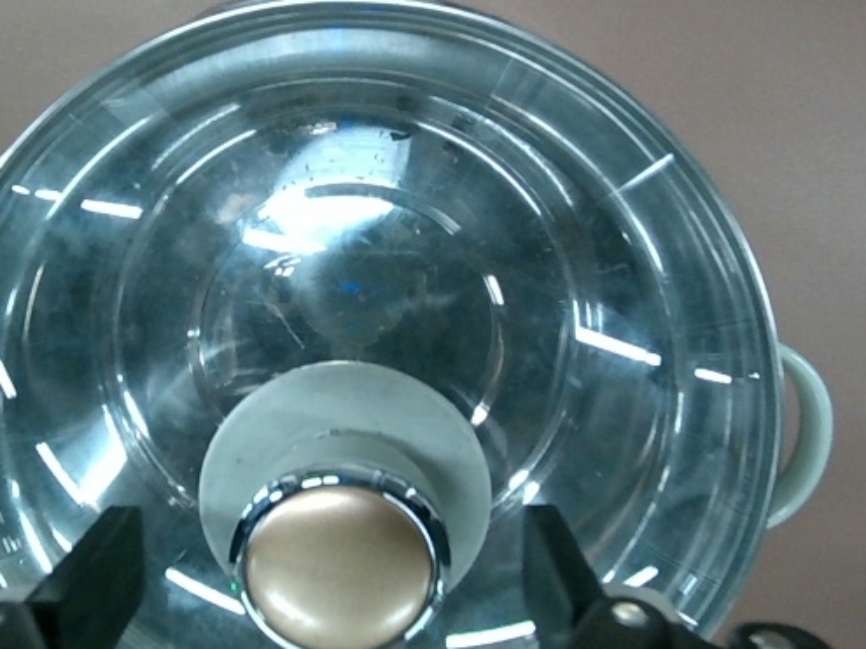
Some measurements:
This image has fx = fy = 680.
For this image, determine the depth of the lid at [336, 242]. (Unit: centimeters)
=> 20.3 cm.
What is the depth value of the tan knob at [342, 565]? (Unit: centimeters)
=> 13.6 cm.
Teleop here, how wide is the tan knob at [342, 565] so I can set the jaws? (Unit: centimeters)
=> 3.8 cm.
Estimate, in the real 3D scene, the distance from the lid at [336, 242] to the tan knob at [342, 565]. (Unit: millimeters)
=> 95 mm.
